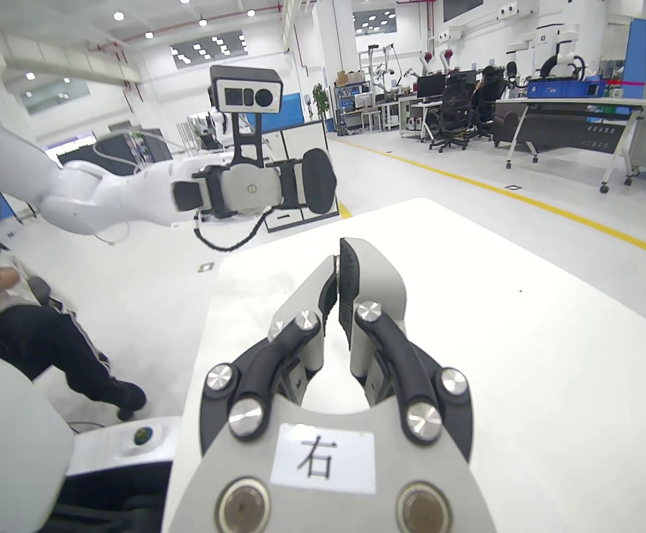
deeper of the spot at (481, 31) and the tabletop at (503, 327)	spot at (481, 31)
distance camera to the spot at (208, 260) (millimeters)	2276
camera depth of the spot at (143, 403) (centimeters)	112.4
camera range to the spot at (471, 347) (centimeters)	29.6
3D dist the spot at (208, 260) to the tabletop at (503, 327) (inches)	94.1
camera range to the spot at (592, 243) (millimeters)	1407
